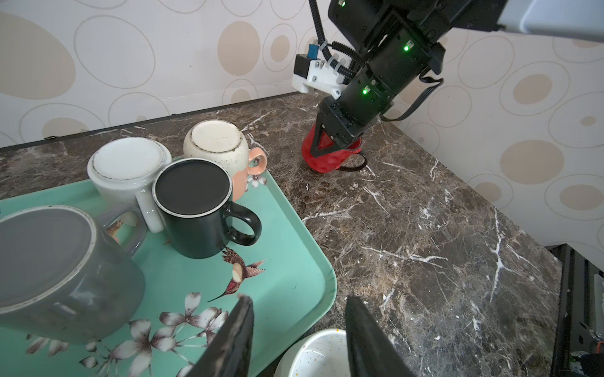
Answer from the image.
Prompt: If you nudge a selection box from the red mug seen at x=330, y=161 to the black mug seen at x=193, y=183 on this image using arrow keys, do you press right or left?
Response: left

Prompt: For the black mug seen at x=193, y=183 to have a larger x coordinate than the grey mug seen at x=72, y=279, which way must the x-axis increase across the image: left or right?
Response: right

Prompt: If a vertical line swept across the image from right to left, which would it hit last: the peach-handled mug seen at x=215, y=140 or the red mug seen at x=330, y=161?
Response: the peach-handled mug

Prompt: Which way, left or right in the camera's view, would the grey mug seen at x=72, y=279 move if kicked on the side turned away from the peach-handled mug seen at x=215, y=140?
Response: right

